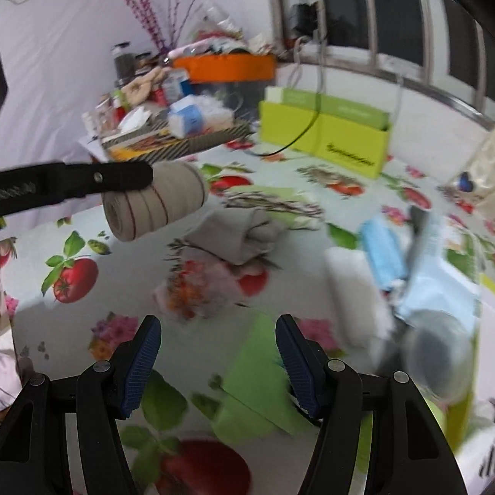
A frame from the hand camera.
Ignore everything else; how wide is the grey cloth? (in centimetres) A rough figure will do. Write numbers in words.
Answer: seven centimetres
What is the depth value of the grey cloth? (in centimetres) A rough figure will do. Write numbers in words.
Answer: twenty-two centimetres
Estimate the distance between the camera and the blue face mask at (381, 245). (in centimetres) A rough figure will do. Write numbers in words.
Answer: twenty centimetres
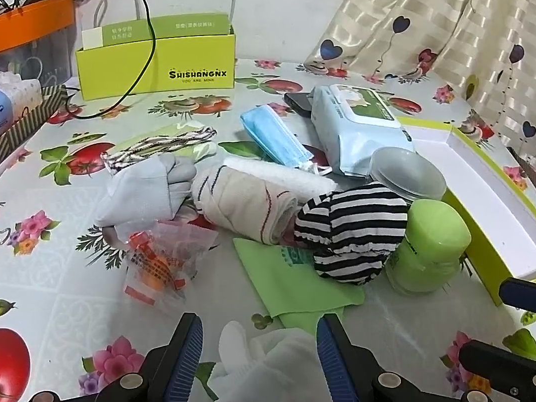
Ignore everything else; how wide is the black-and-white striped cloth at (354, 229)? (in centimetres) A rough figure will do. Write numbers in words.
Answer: seven centimetres
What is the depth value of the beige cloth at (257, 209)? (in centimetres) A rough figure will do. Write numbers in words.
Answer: twenty-two centimetres
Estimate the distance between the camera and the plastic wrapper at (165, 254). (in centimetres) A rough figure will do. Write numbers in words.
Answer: twenty centimetres
